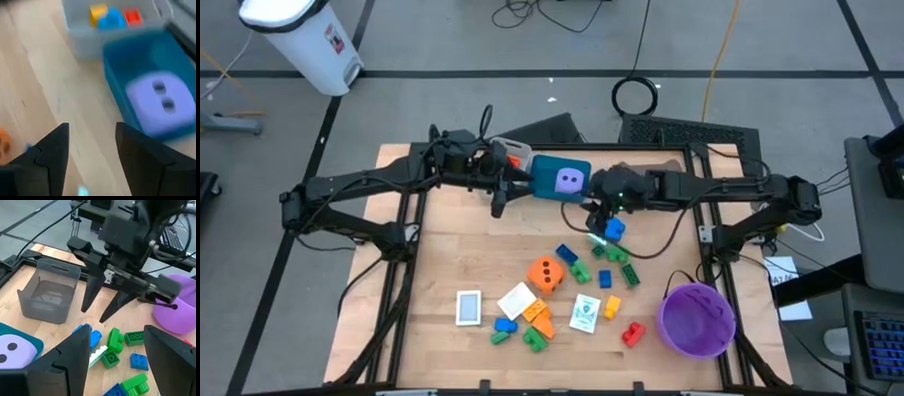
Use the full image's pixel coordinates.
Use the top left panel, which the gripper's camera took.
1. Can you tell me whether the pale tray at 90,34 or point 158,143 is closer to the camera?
Point 158,143
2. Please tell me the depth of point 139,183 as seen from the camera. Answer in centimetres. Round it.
8 centimetres
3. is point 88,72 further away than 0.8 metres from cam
No
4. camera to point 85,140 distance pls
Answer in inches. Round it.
12 inches
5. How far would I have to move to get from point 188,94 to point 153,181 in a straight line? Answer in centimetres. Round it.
21 centimetres
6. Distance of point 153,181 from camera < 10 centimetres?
Yes
